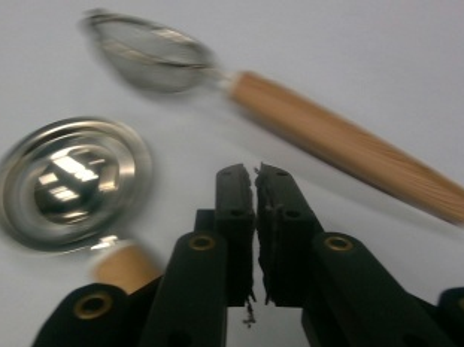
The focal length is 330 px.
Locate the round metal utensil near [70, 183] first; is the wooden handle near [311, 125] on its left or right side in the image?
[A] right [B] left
A
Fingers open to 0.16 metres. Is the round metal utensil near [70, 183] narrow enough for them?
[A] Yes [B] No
A
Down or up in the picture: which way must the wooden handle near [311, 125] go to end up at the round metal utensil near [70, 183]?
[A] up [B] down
B
